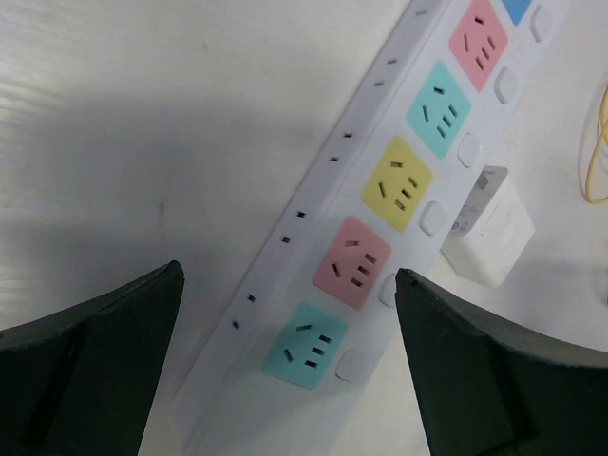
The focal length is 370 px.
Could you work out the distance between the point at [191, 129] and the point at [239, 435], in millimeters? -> 127 millimeters.
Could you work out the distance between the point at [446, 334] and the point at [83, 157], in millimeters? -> 132 millimeters.
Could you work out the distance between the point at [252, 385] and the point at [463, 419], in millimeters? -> 89 millimeters.
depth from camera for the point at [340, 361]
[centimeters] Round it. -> 17 centimeters.
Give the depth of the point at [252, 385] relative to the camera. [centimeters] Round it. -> 15 centimeters.
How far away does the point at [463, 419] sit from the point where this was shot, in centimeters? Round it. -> 9 centimeters.
